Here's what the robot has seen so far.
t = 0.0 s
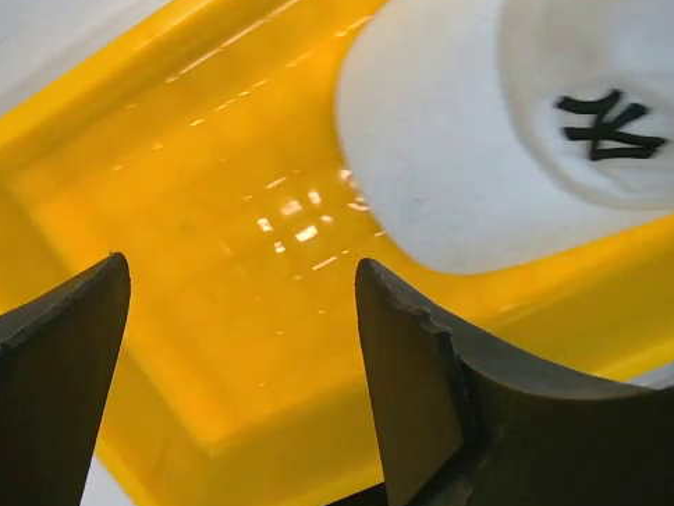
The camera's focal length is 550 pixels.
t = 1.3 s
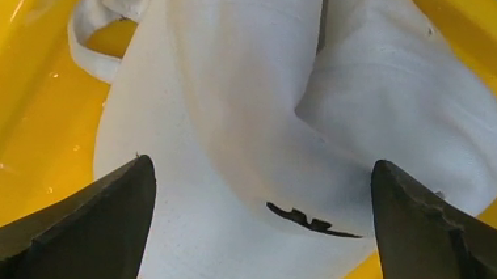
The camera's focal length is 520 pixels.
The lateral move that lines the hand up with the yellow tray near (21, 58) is nine centimetres to the left.
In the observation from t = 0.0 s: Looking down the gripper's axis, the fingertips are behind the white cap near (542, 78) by nine centimetres.
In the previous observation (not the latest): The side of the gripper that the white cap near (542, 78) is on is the right.
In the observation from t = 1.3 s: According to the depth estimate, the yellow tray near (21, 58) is nineteen centimetres from the camera.
